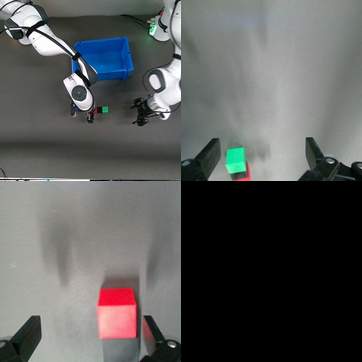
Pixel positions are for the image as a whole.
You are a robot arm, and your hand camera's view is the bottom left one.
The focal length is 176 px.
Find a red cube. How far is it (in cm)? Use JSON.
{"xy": [116, 311], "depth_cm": 15.2}
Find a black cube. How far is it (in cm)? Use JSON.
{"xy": [120, 350], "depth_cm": 20.8}
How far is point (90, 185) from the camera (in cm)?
16.4
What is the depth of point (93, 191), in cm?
16.5
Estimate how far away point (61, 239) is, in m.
0.178
